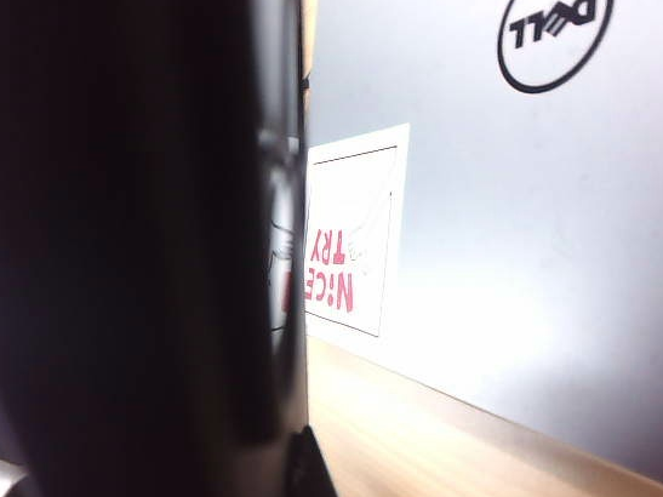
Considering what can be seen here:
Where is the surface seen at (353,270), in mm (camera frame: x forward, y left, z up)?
(241, -10, -10)

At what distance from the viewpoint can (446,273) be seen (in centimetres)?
18.6

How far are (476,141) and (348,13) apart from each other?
0.12m

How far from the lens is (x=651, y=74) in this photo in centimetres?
12.8

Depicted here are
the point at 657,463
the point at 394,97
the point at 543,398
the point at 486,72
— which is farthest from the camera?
the point at 394,97

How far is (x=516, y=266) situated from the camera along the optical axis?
0.523 feet

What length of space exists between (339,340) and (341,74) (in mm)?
126

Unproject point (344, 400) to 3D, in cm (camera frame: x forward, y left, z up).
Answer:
(27.8, -0.7, -7.6)

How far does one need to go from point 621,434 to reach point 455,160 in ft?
0.31

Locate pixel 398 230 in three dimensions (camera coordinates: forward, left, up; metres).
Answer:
(0.213, -0.026, 0.007)

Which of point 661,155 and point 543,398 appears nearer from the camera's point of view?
point 661,155

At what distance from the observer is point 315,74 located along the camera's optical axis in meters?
0.29

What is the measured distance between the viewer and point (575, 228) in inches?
5.64

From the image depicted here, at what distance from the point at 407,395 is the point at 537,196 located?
112 millimetres

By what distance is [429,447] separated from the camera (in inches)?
8.58

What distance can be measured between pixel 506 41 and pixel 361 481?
0.647 feet

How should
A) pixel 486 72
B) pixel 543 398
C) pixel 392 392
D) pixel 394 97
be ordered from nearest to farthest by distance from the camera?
pixel 543 398 → pixel 486 72 → pixel 394 97 → pixel 392 392

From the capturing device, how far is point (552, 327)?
0.485 feet

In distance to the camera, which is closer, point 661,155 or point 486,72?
point 661,155

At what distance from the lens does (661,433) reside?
4.77 inches

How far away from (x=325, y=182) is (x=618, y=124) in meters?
0.15

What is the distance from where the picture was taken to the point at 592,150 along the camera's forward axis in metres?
0.14

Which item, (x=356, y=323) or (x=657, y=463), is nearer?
(x=657, y=463)
